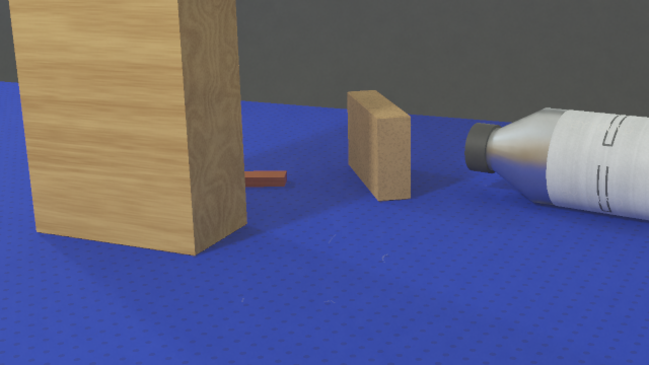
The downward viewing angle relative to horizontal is 16°.
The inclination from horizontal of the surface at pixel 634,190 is 80°.
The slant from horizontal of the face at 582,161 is 76°.
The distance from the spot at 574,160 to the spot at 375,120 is 11.8 cm.
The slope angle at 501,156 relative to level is 87°.
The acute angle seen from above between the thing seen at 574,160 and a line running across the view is 35°.
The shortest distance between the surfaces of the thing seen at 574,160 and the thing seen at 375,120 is 3.3 cm.
